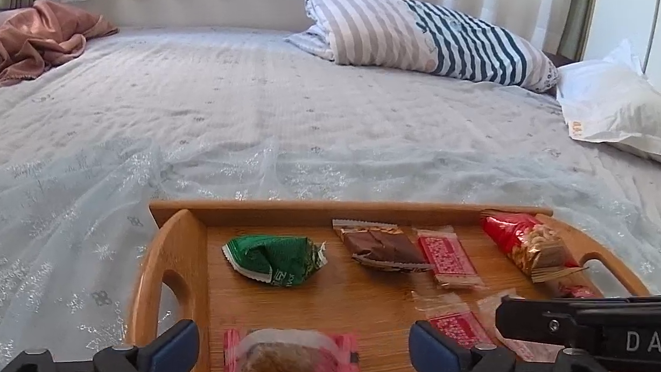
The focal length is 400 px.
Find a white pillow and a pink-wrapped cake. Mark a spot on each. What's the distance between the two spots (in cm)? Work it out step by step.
White pillow: at (633, 115), depth: about 70.3 cm
Pink-wrapped cake: at (291, 370), depth: about 17.2 cm
Difference in the image plane: about 85.5 cm
Depth difference = 70.3 - 17.2 = 53.1 cm
Total distance = sqrt(difference in the image plane^2 + depth difference^2) = sqrt(85.5^2 + 53.1^2) = 100.6 cm
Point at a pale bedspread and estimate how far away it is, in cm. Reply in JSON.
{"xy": [256, 115], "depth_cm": 51.8}
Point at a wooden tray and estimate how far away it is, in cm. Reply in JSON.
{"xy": [181, 245], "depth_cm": 23.6}
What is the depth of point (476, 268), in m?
0.283
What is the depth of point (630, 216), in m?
0.398
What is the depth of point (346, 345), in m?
0.193
